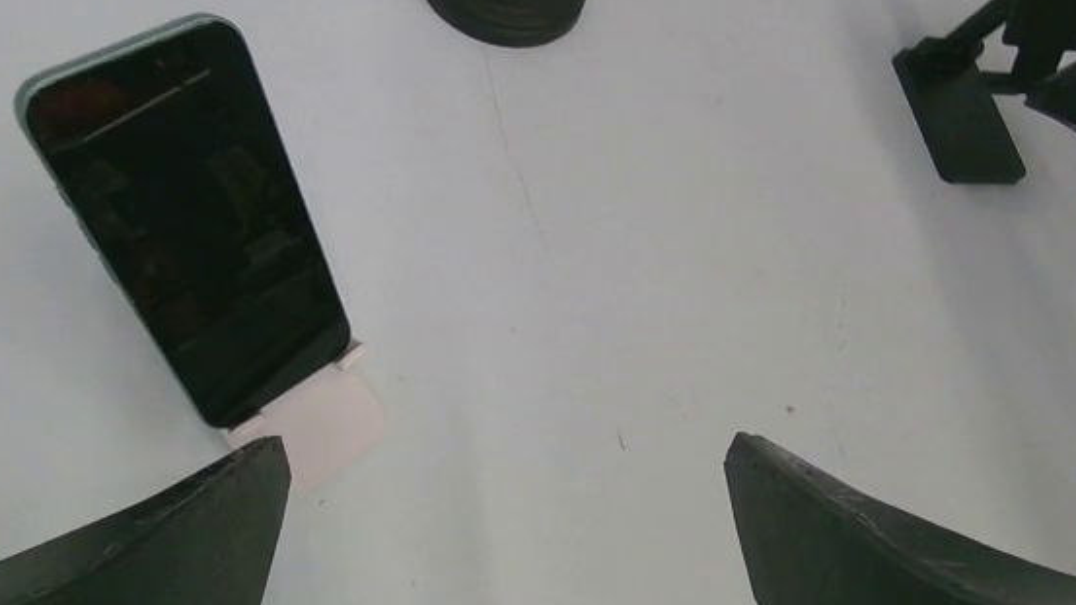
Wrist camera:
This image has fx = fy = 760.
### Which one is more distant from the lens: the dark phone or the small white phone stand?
small white phone stand

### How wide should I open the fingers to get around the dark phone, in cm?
7.1

